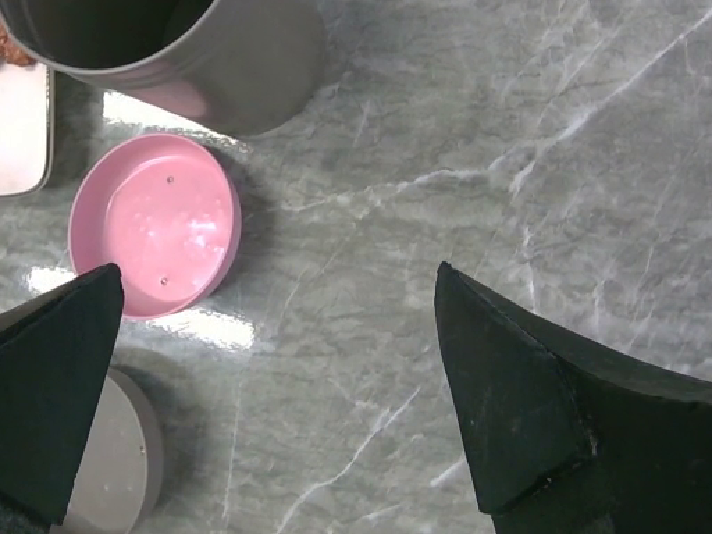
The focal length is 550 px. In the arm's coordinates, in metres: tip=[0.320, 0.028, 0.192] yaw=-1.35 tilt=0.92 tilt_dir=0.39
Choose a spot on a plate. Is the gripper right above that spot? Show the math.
Plate: pixel (155, 213)
Where the gripper would land: (357, 248)
Error right in the picture ≈ -0.127 m
Error up in the picture ≈ 0.021 m
Picture right, in the arm's axes = (cos(yaw), sin(yaw)) = (cos(-1.35), sin(-1.35)) = (0.219, -0.976)
Picture up, in the arm's axes = (-sin(yaw), cos(yaw)) = (0.976, 0.219)
Move = error right × picture right + error up × picture up = -0.127 × (0.219, -0.976) + 0.021 × (0.976, 0.219) = (-0.007, 0.129) m
Target = tip + move = (0.320, 0.028) + (-0.007, 0.129) = (0.313, 0.157) m
Length of the move = √((-0.007)² + 0.129²) = 0.129 m
Lined up (within 0.02 m)? 0.129 ≥ 0.02, so no
